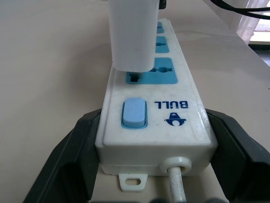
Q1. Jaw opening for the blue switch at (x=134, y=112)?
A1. 13mm

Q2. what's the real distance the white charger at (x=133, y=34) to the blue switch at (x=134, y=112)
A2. Approximately 36mm.

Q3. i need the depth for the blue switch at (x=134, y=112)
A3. I'd say 82mm.

